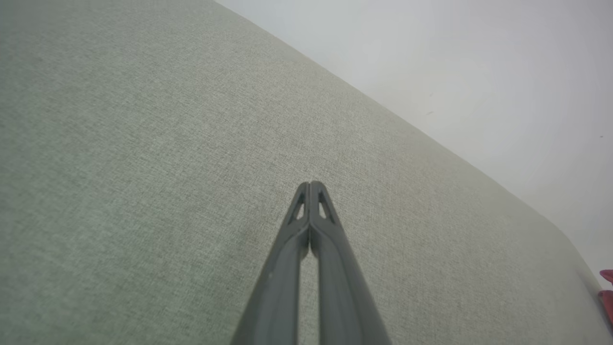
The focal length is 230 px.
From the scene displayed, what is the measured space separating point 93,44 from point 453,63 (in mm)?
634

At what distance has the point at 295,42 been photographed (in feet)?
1.837

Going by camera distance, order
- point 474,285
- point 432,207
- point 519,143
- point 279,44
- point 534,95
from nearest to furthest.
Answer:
point 474,285 < point 432,207 < point 279,44 < point 534,95 < point 519,143

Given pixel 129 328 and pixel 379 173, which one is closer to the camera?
pixel 129 328

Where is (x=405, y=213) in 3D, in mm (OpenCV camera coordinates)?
(101, 31, 238)

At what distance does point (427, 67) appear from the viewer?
538 millimetres

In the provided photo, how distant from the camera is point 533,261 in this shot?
307 mm

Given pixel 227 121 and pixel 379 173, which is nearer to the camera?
pixel 227 121

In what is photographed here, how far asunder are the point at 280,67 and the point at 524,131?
2.120ft

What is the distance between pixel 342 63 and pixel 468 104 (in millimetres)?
328

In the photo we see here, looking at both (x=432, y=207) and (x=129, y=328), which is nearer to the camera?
(x=129, y=328)

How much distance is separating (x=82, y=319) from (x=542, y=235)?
583 millimetres

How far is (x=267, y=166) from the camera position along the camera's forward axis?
189 millimetres

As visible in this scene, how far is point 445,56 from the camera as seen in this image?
516 mm

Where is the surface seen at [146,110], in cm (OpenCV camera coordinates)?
(-11.9, -5.4, 17.0)

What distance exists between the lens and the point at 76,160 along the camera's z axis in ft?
0.435

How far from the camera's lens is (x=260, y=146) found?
0.199m

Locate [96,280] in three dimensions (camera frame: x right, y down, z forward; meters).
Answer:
(-0.105, 0.048, 0.112)

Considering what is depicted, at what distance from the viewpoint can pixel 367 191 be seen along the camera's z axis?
0.229 metres

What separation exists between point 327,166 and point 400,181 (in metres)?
0.099

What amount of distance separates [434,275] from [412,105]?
1.670ft

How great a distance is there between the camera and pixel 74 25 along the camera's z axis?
19.5cm

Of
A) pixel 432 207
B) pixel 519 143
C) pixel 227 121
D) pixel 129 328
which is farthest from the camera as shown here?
pixel 519 143
